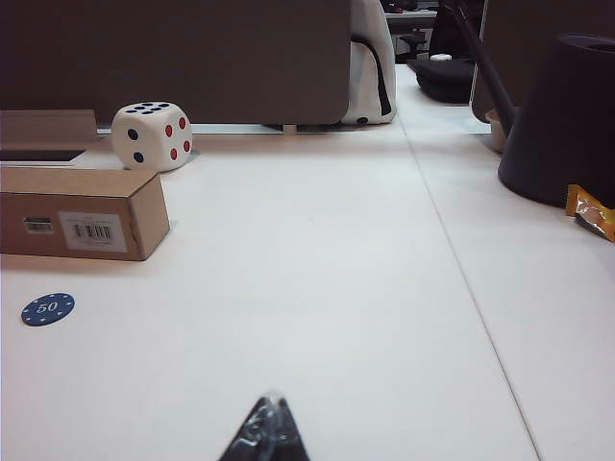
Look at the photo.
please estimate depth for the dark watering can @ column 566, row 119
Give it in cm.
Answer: 47.4
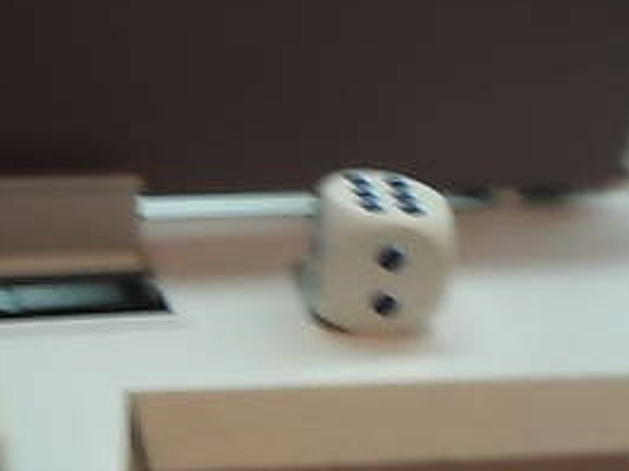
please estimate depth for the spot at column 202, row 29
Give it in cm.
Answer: 74.8
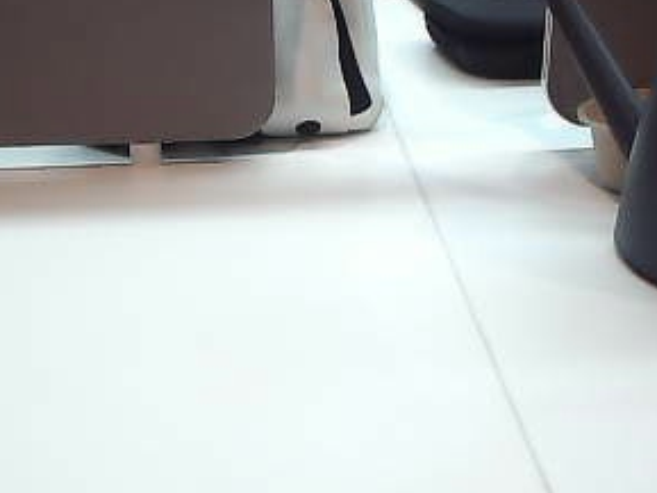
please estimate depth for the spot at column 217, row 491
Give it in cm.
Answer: 41.0
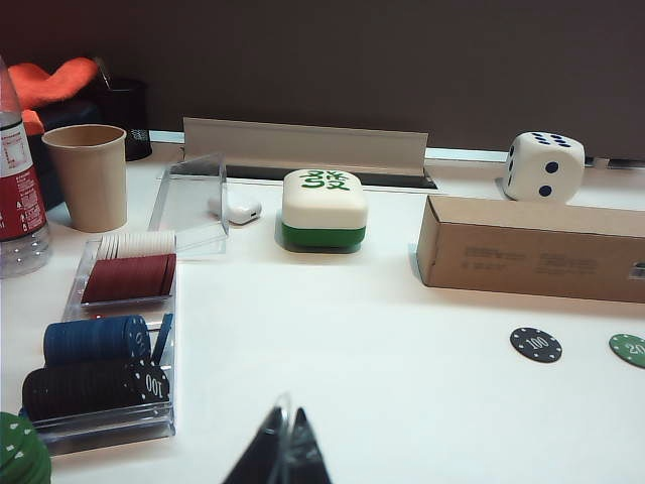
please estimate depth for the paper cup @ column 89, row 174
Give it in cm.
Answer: 43.7
